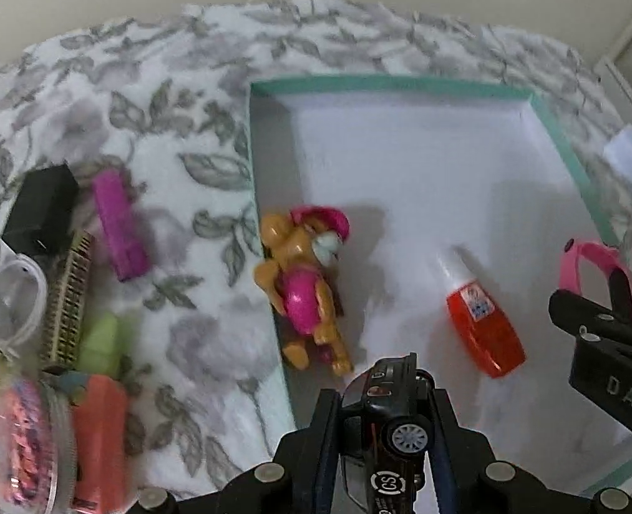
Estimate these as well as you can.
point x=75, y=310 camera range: 17.5 centimetres
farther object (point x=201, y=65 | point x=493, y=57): point x=493, y=57
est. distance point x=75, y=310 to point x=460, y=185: 24.4 centimetres
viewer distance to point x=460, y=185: 23.9 centimetres
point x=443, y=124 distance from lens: 26.3 centimetres
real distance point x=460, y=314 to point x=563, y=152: 17.1 centimetres
